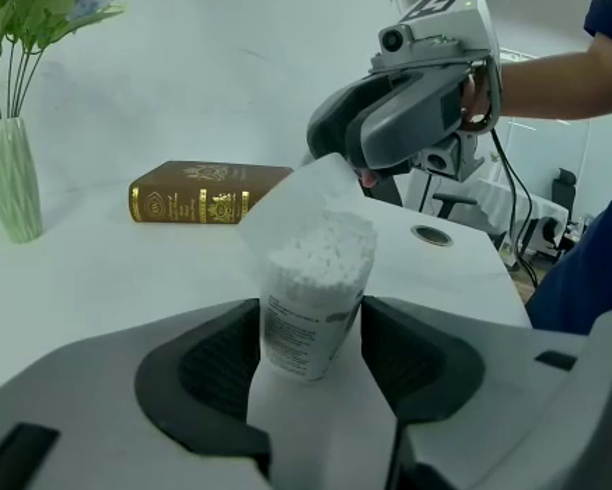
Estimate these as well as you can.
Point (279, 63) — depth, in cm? 49.7
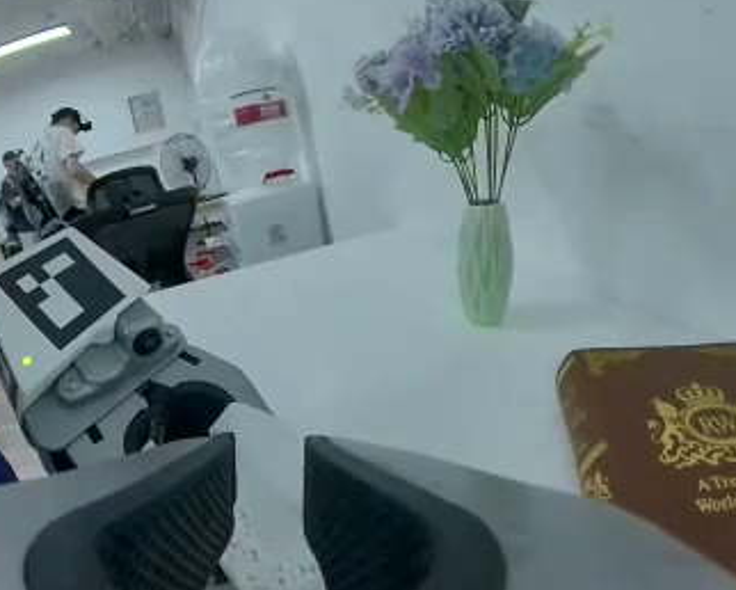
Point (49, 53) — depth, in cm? 248.3
